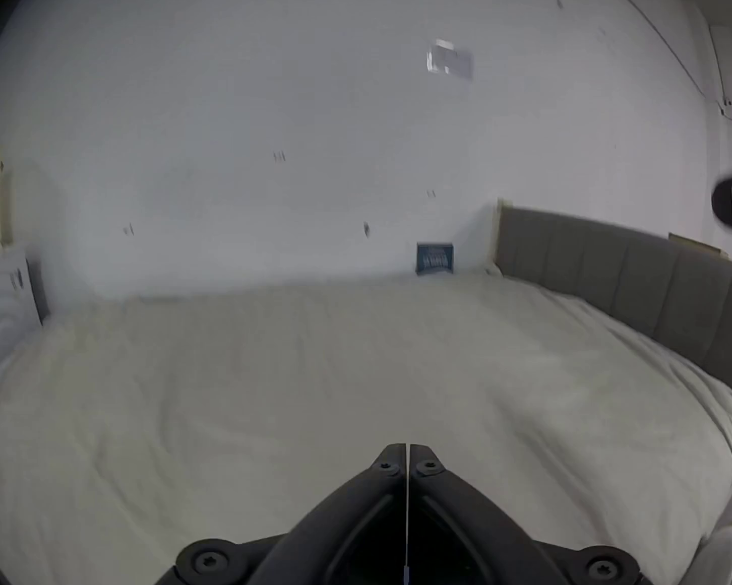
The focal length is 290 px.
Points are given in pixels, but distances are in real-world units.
1. From the spot at pixel (519, 89), how far is the spot at pixel (650, 266)? Tell me briefly.
Just about 111.2 cm.
2. Does the spot at pixel (367, 260) appear closer to the camera than the spot at pixel (329, 339) in this picture? Return a boolean.
False
3. How far is the spot at pixel (367, 260) located from the spot at pixel (329, 339)? Tell me briefly.
~62.0 cm
4. Between the spot at pixel (410, 207) and the spot at pixel (524, 242), what's the distance? Tell me briefly.
Roughly 48.3 cm in a straight line.
5. what depth is the spot at pixel (410, 207) at
Tell me briefly.
115.2 cm.
6. How far does the camera sit from the spot at pixel (650, 266)? Tell me briefly.
It's about 48.9 cm away.
7. i need the depth for the spot at pixel (524, 242)
Tell me briefly.
Maybe 100.3 cm.
8. Please report the distance between the lens and the spot at pixel (519, 89). Tell me briefly.
It's roughly 106.3 cm from the lens.
